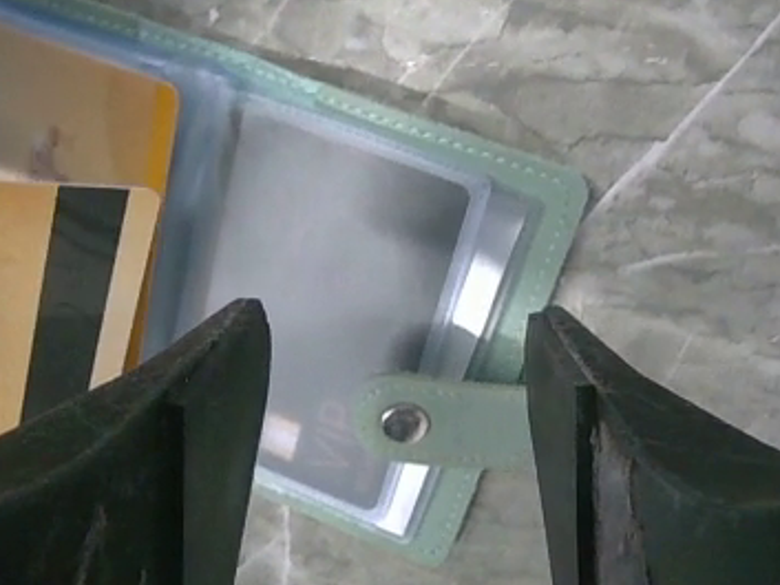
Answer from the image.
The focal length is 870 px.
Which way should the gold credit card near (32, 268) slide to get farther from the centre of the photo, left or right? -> Left.
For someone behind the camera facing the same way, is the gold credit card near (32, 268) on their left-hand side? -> Yes.
